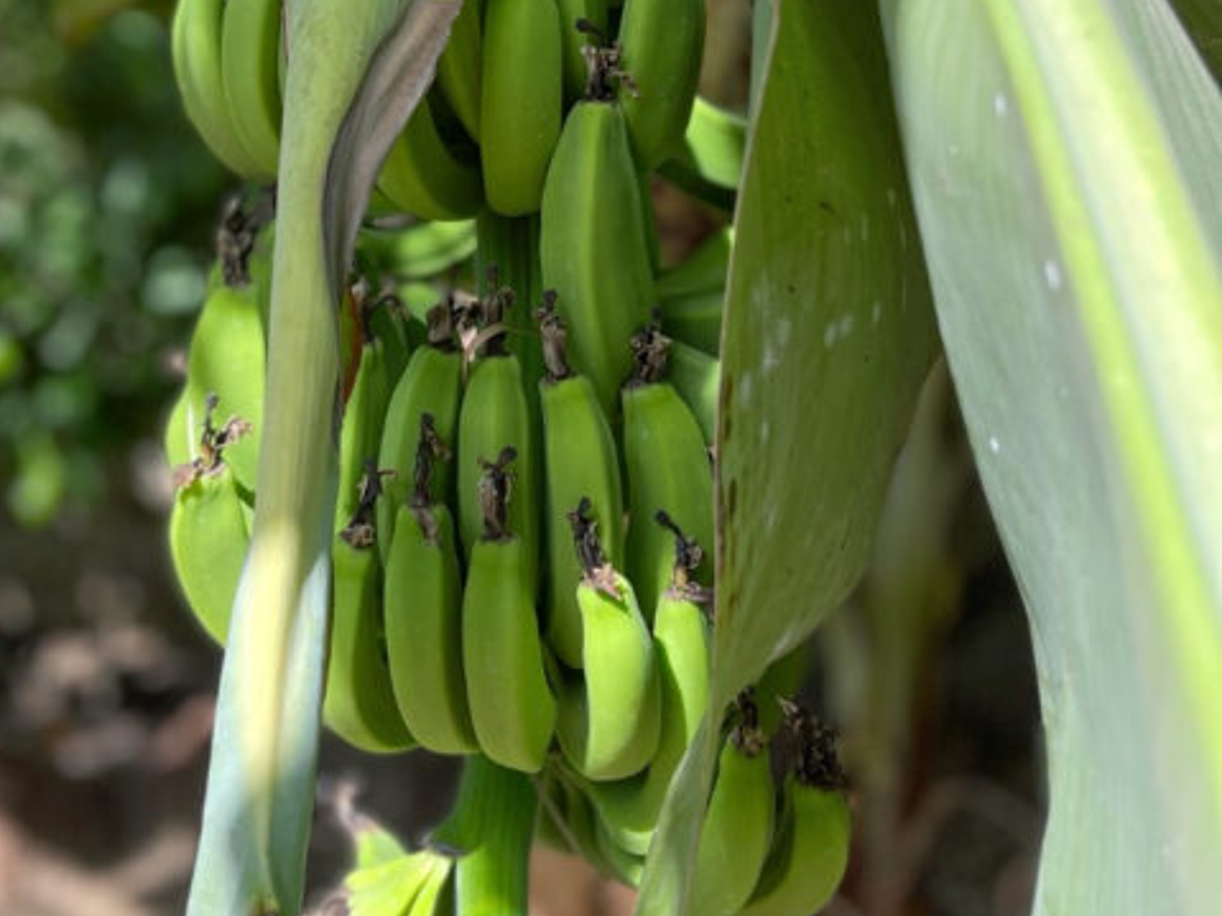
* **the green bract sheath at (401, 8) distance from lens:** 99.8 centimetres
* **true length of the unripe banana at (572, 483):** 14.1 centimetres
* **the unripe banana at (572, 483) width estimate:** 2.7 centimetres
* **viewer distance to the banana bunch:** 106.0 centimetres
